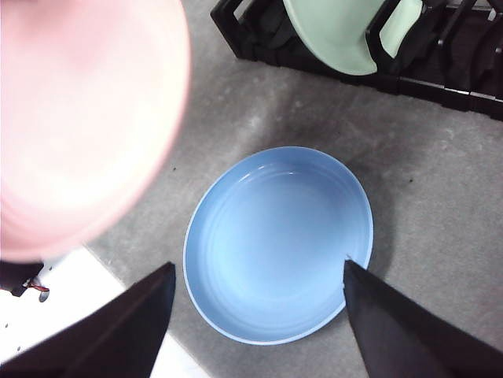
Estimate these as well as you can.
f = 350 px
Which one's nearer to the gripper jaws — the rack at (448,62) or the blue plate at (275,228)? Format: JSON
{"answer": "blue plate"}

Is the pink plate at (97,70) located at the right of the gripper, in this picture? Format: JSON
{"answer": false}

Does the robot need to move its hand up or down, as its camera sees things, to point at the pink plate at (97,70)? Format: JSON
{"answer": "up"}

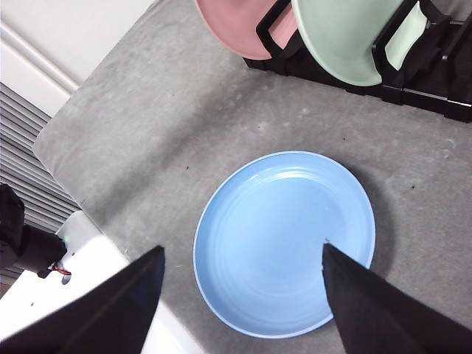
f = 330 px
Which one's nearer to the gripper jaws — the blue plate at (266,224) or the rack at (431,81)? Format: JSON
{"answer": "blue plate"}

